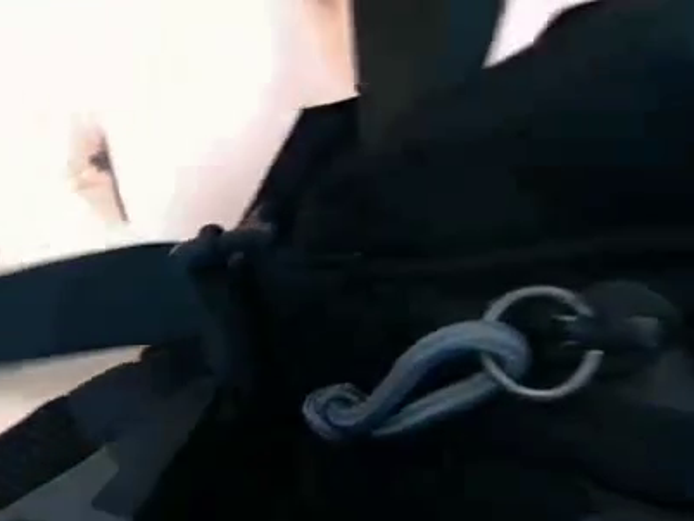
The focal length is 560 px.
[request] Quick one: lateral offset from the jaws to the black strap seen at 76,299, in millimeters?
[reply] Should be 59 millimeters left.
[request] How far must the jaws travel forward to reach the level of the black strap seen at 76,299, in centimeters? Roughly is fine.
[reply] 4 centimeters.
